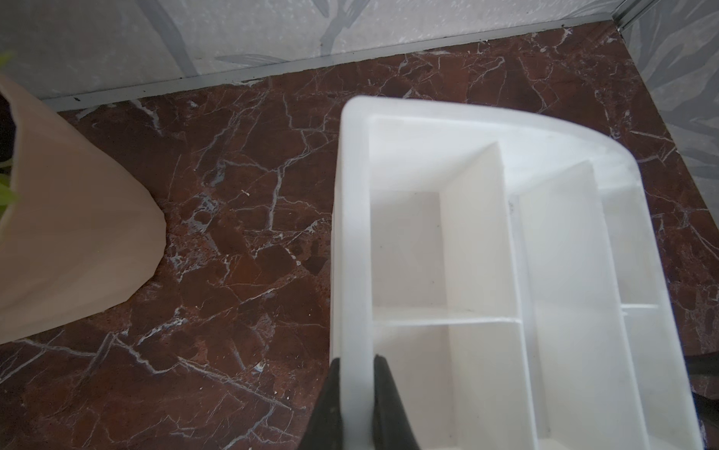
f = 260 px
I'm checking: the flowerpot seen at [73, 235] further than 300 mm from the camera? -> Nope
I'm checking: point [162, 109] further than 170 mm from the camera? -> Yep
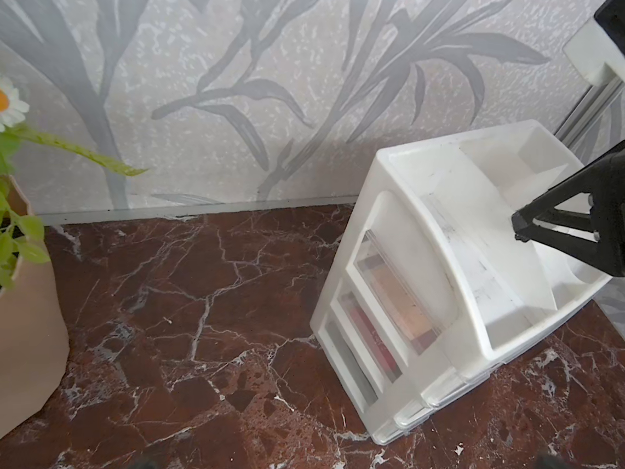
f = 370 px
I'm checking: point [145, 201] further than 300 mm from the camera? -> Yep
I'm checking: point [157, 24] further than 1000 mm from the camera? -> Nope
